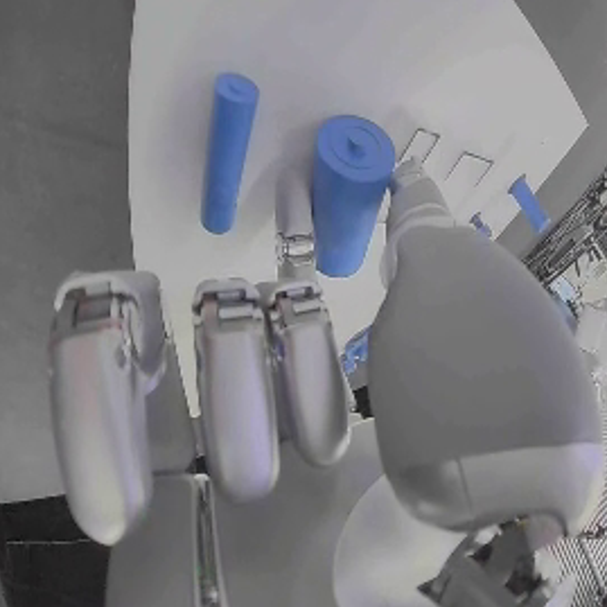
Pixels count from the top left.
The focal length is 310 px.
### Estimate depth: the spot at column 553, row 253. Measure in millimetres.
I'd say 583 millimetres.

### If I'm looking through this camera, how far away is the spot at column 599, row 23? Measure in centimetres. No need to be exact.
It's about 11 centimetres away.

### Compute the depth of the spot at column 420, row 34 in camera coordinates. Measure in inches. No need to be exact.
Maybe 4 inches.

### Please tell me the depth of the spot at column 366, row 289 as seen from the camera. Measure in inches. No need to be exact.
The camera is 10 inches from the spot at column 366, row 289.

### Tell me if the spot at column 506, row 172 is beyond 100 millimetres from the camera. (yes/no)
yes

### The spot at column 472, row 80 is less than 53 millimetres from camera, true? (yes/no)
no

